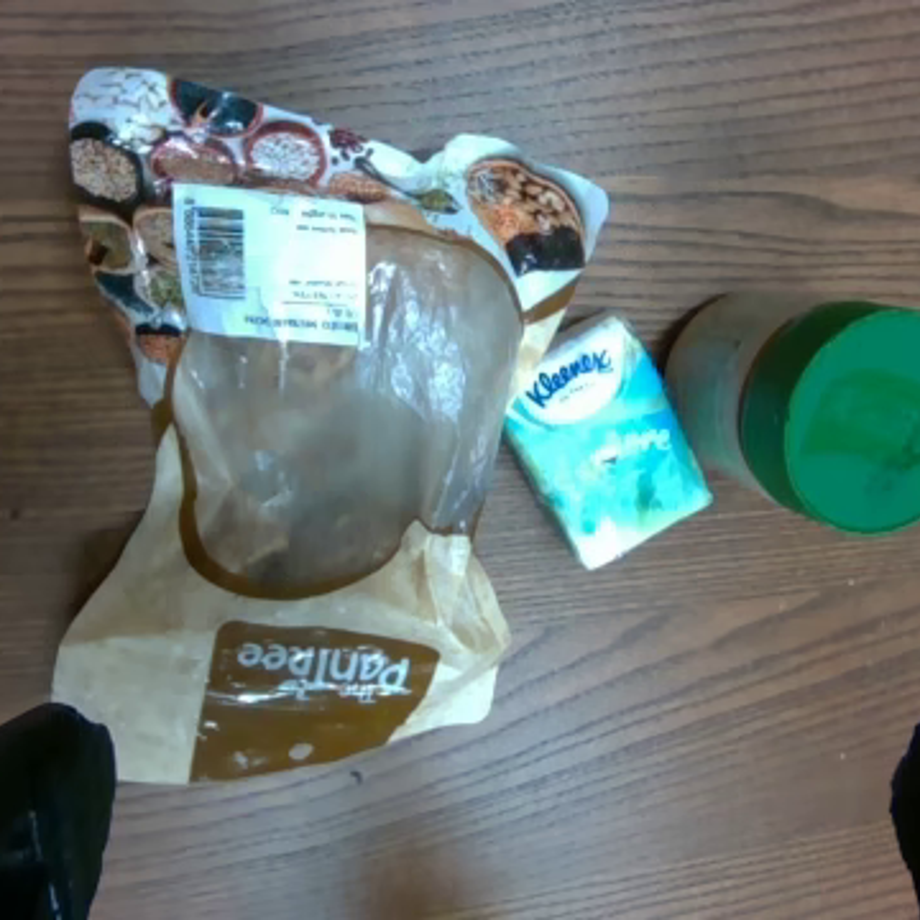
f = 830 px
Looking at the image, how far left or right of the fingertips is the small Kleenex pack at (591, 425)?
Right 3.1 centimetres.
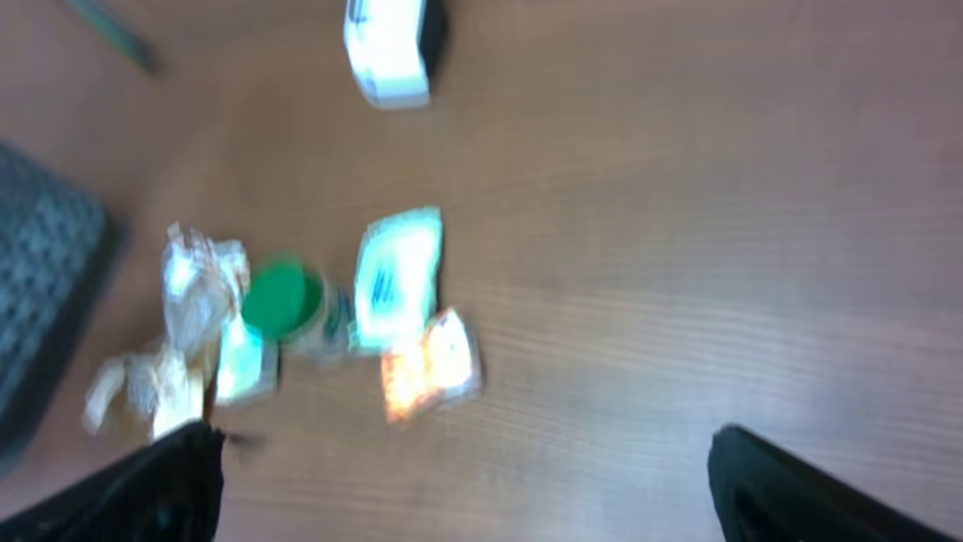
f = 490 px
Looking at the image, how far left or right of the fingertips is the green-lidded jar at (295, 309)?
Left 14.0 centimetres.
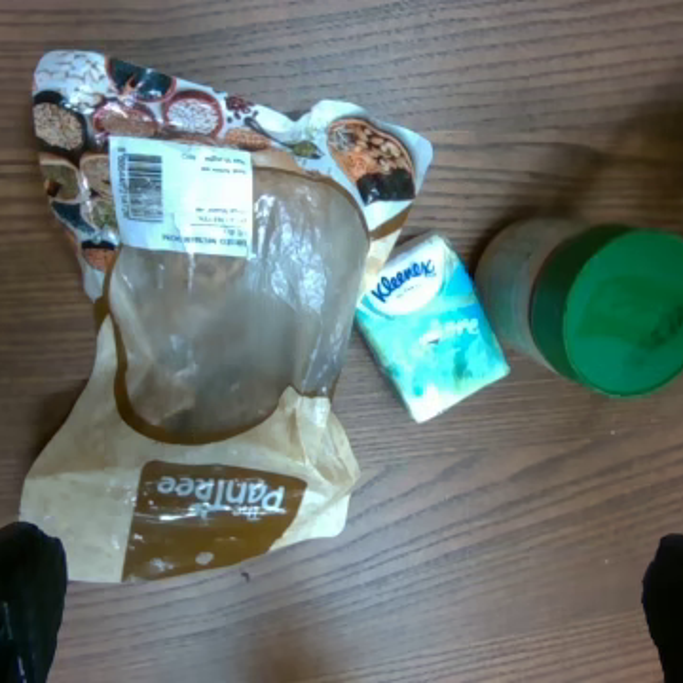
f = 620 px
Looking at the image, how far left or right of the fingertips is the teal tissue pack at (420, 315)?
Right 3.1 centimetres.
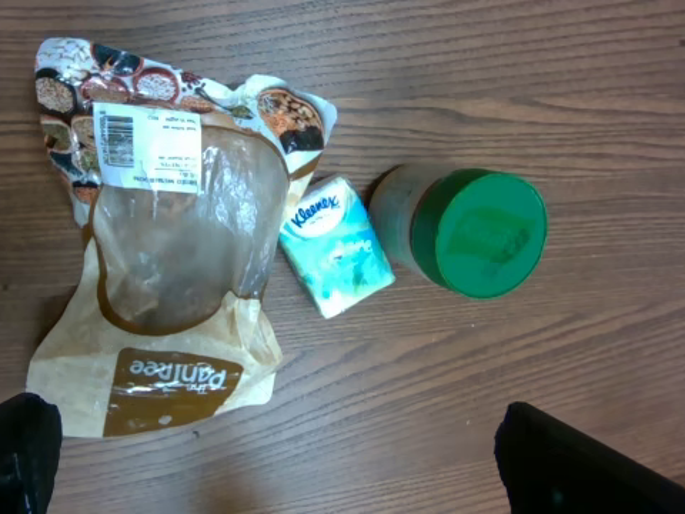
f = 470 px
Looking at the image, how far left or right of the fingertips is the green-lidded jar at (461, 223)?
Right 9.3 centimetres.
